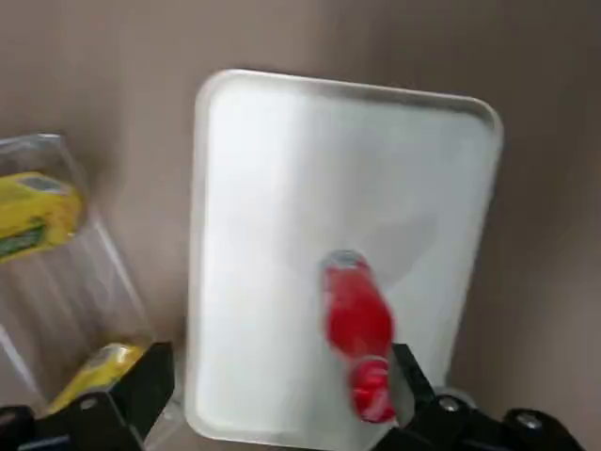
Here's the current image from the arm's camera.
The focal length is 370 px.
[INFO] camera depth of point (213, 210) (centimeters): 35
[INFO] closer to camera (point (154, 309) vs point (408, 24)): point (408, 24)
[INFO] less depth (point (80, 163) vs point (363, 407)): point (363, 407)
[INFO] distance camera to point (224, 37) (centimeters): 32
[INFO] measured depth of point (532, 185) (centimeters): 34
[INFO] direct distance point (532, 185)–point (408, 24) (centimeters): 19
